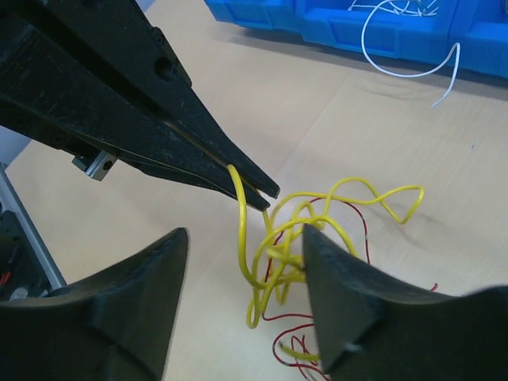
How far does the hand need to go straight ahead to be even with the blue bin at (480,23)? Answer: The approach-axis offset between the TCP and the blue bin at (480,23) is 0.158 metres.
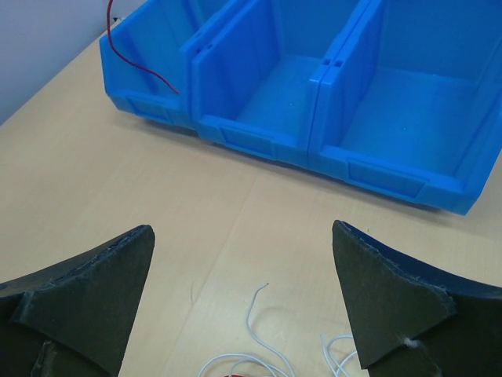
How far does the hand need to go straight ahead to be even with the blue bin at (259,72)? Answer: The approach-axis offset between the TCP and the blue bin at (259,72) is 0.348 metres.
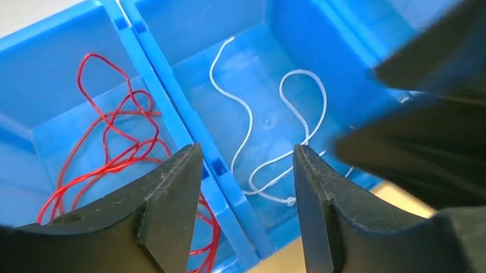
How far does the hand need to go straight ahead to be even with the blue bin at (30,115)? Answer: The approach-axis offset between the TCP and the blue bin at (30,115) is 0.126 metres.
